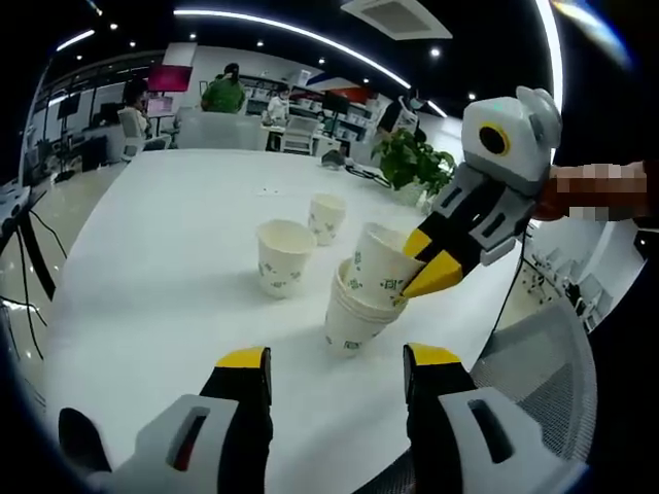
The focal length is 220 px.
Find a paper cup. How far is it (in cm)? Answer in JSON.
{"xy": [286, 242], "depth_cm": 28.0}
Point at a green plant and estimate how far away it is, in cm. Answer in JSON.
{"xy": [408, 160], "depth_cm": 76.9}
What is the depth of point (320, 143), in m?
3.124
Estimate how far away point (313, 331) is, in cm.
25.1
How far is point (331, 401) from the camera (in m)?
0.180
